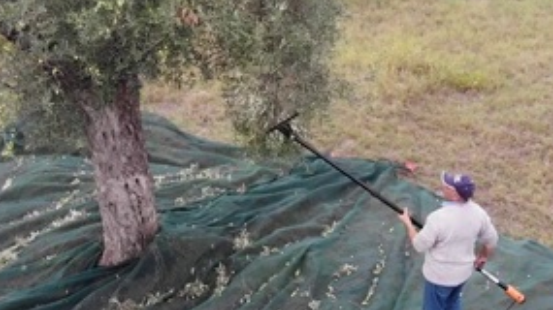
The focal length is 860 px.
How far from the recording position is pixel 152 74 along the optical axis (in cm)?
697

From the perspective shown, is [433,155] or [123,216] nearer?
[123,216]

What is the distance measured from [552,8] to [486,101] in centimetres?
511

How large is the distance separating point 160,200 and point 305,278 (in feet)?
7.44

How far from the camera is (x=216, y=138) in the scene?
11.3 m

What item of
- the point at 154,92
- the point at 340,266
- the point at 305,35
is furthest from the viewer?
the point at 154,92

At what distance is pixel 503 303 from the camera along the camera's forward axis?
7730mm

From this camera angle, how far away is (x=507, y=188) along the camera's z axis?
1003 cm

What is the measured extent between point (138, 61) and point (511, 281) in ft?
13.0

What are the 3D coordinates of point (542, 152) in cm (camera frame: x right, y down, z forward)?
(331, -4, 1089)

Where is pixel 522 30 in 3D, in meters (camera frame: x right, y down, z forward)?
(4.32, -2.21, 15.19)

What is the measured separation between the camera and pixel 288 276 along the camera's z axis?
7.90 metres

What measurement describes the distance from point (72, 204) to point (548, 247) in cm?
496

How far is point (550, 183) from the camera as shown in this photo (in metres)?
10.2

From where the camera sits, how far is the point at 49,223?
8.97 meters

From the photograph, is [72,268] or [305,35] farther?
[72,268]

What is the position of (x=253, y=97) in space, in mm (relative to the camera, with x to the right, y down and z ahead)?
(-191, -465, 6929)

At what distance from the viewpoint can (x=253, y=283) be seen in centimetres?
781

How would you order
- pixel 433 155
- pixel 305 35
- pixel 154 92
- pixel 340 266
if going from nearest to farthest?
pixel 305 35, pixel 340 266, pixel 433 155, pixel 154 92

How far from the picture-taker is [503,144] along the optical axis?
36.4ft

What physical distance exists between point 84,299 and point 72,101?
68.7 inches

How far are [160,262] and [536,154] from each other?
17.4ft

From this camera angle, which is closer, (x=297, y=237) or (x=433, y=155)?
(x=297, y=237)
